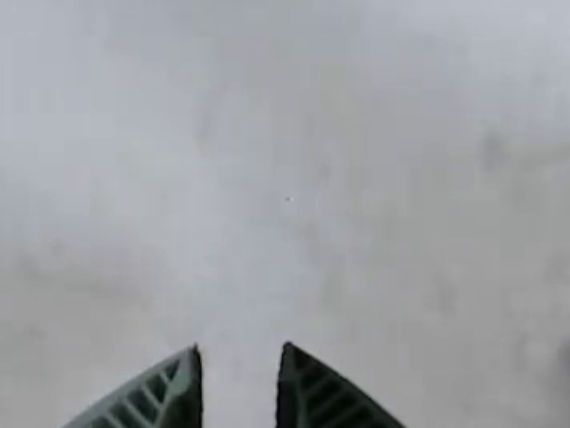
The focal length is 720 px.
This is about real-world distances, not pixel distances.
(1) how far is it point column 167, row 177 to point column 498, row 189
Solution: 0.080 m
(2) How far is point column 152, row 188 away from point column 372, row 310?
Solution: 0.061 m
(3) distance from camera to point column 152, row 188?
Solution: 0.177 m
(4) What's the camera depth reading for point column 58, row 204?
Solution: 0.177 m
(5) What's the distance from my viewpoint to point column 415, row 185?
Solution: 0.176 m
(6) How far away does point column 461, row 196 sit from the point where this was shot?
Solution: 0.175 m
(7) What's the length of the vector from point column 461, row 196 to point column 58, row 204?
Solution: 0.098 m
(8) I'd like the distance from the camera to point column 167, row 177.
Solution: 0.177 m
